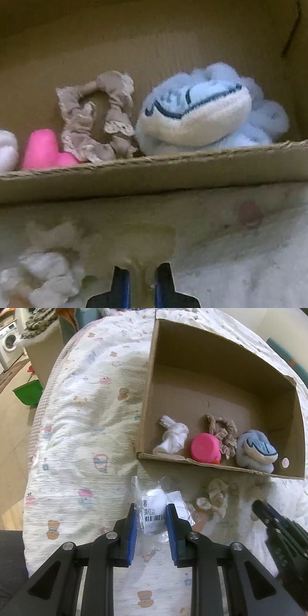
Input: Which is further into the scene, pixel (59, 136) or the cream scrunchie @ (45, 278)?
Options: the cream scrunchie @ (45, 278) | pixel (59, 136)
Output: pixel (59, 136)
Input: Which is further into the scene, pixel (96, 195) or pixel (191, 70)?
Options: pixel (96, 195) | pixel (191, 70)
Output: pixel (191, 70)
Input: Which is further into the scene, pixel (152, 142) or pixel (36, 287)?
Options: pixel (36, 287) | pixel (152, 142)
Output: pixel (152, 142)
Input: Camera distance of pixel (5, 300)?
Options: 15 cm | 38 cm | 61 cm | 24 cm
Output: 15 cm
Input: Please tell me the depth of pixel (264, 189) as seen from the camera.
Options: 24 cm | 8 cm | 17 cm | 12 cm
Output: 17 cm
